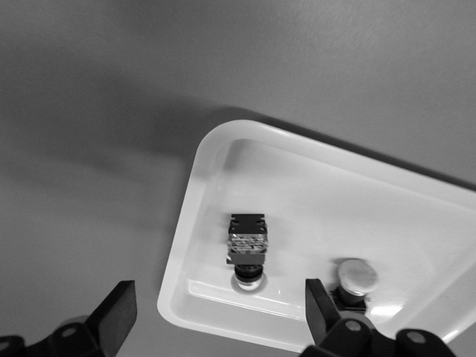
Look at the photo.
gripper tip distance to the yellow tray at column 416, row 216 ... 8.3 in
